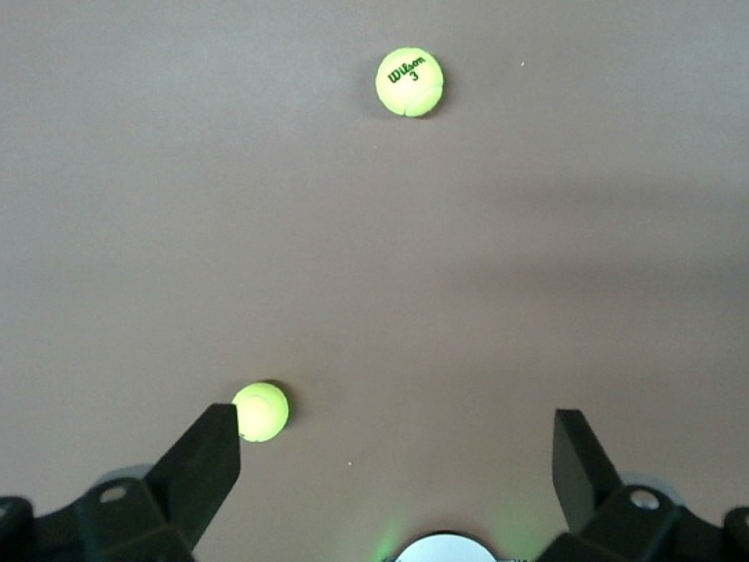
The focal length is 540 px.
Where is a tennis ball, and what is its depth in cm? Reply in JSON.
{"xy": [408, 82], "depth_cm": 52.1}
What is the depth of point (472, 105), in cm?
58.5
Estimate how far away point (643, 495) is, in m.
0.105
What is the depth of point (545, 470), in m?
0.679
